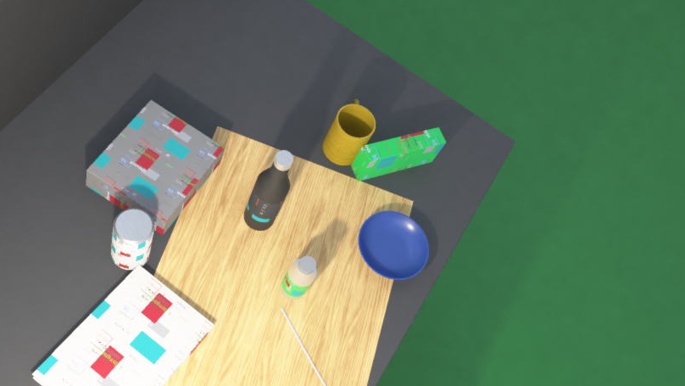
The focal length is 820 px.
How far off is point (376, 12) from whoever took this picture? (in m) Tell me briefly.
Estimated at 2.79 meters.
which one is more distant the can @ (131, 238) or point (317, 11)
Tell me briefly.
Point (317, 11) is farther.
Camera distance of the mug @ (354, 125)? (in m) Tell me briefly.
About 1.66 meters.
